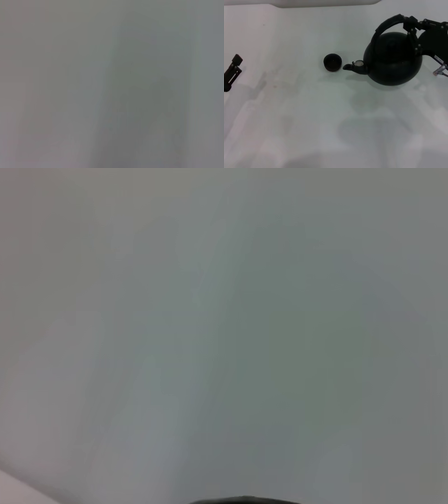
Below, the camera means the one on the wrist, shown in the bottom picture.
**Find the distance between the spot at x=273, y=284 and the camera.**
54.2 cm.

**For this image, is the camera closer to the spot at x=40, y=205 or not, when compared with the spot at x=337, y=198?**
No.

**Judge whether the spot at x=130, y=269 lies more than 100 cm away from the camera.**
No.

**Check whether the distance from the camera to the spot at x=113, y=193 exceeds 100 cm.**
No.

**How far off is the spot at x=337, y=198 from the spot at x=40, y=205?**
43.1 cm.

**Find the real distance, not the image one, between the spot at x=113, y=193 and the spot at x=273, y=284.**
25.5 cm.

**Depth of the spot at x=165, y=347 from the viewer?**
62.0 cm.

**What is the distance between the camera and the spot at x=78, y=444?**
69.4 cm.

